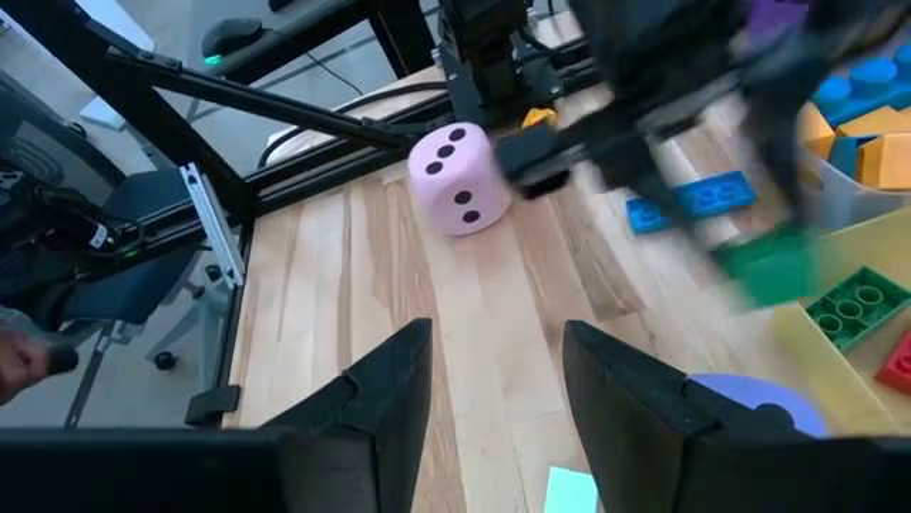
[request] For a loop over y counting up from 0 in top-left-origin pixel coordinates, which is reached first, the blue block @ (x=722, y=193) or the green block @ (x=869, y=298)?
[reply] The blue block.
[request] If a pointer moved straight across the picture from left to right, would it pass the pink die @ (x=453, y=171) before the blue block @ (x=722, y=193)?
[reply] Yes.
[request] Hit the green block @ (x=869, y=298) sideways toward the farthest side edge of the frame. Which way is that, right or left?
[reply] Left.
[request] Which horizontal direction in the image must a gripper holding the pink die @ (x=453, y=171) go to deliver it to the blue block @ (x=722, y=193), right or left?
[reply] Right.
[request] If the gripper swept sideways toward the green block @ (x=869, y=298), which of its sides, right or left, would the gripper reach first, as seen from the camera?
[reply] Left.
